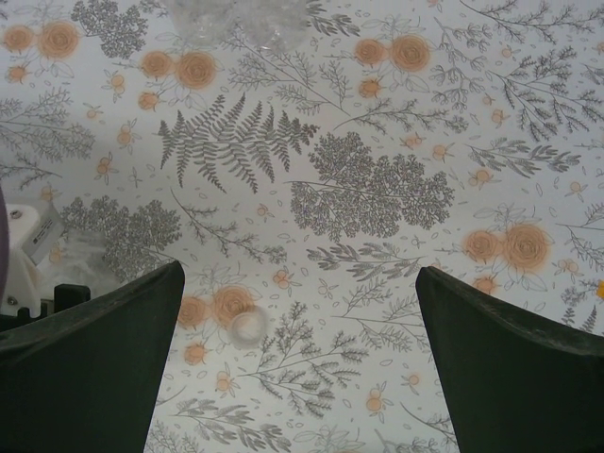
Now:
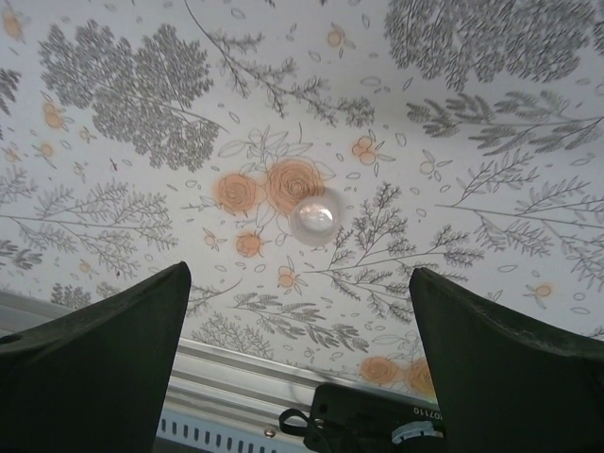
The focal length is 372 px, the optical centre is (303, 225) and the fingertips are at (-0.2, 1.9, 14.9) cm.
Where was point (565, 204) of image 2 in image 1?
[412, 312]
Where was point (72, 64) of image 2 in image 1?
[82, 221]
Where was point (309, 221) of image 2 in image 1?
[242, 331]
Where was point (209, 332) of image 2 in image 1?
[149, 445]
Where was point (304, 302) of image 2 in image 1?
[236, 404]
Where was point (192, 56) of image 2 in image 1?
[170, 218]
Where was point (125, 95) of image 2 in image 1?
[117, 242]
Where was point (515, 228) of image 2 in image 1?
[385, 331]
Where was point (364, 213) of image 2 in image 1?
[283, 324]
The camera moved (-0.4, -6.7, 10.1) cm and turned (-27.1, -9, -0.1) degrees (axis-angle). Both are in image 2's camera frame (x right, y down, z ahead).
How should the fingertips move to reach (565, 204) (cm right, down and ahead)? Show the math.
Same point in image 1: (412, 312)
Lens distortion: small
Without the rotation = (412, 312) rotated by (27.1, 9, 0.1) degrees = (480, 132)
Disparity in x = 480 − 565 = -85 px
Pixels from centre = 480 − 303 = 177 px
Depth = (focal length × move right − pixels from centre × move ahead) ÷ disparity = (372 × (-0.4) − 177 × 10.1) ÷ (-85) = (-148.8 − 1787.7) ÷ (-85) = -1936.5 ÷ (-85) = 22.8 cm
Right of the camera = (x − centre x) × depth ÷ focal length = (565 − 303) × 22.8 ÷ 372 = 16.1 cm
Down from the camera = (y − centre y) × depth ÷ focal length = (204 − 225) × 22.8 ÷ 372 = -1.3 cm
From the fingertips = (right, down, depth) − fingertips = (16.1, -1.3, 22.8) − (-0.2, 1.9, 14.9) = (16.3, -3.2, 7.9) cm
Would the fingertips close on that exact spot? no
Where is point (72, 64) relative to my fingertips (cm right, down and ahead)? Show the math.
Same point in image 1: (82, 221)
Lens distortion: small
Without the rotation = (82, 221) rotated by (27.1, 9, 0.1) degrees = (134, 37)
Disparity in x = 134 − 72 = 62 px
Pixels from centre = 134 − 303 = -169 px
Depth = (focal length × move right − pixels from centre × move ahead) ÷ disparity = (372 × (-0.4) − (-169) × 10.1) ÷ 62 = (-148.8 − (-1706.9)) ÷ 62 = 1558.1 ÷ 62 = 25.1 cm
Right of the camera ≈ -15.8 cm
Down from the camera ≈ -11.0 cm
From the fingertips = (right, down, depth) − fingertips = (-15.8, -11.0, 25.1) − (-0.2, 1.9, 14.9) = (-15.6, -12.9, 10.2) cm
Would the fingertips close on that exact spot? no
